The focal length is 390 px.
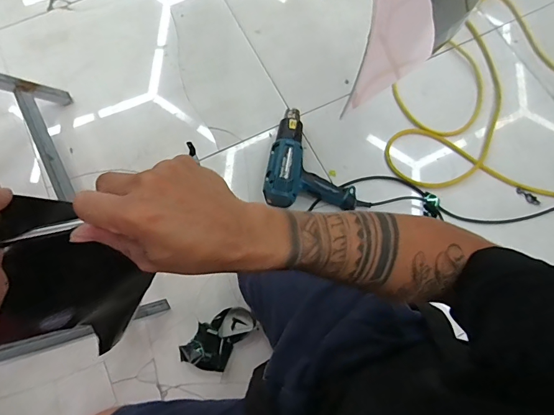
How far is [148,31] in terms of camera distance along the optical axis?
1.05 meters

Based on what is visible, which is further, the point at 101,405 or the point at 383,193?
the point at 383,193

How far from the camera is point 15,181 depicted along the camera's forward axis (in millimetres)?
906

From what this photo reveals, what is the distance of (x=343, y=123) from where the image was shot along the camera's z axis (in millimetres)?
897

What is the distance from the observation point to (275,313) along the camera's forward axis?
625 millimetres

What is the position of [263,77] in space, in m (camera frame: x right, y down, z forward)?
(-0.035, -0.329, 0.987)

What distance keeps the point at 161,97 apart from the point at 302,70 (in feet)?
1.16

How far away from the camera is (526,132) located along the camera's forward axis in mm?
955

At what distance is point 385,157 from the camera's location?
3.025ft

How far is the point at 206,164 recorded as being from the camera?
36.00 inches

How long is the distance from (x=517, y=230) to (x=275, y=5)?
2.623ft

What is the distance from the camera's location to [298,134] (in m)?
0.88

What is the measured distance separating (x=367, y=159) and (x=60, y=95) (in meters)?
0.76

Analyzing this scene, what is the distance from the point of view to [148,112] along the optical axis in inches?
37.74

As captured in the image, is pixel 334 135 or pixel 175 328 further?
pixel 334 135

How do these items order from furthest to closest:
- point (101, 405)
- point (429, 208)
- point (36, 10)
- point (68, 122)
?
1. point (36, 10)
2. point (68, 122)
3. point (429, 208)
4. point (101, 405)

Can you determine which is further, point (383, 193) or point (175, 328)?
point (383, 193)

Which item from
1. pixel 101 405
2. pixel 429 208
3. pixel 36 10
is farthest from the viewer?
pixel 36 10

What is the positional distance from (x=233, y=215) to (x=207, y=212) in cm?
2.2

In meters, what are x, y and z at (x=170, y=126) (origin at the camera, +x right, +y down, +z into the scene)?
(-0.262, -0.198, 0.948)

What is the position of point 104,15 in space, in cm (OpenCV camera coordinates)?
(-47.7, -53.0, 107.0)

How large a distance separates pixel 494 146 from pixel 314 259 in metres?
0.91

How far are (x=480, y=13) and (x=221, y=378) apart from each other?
1.11 meters
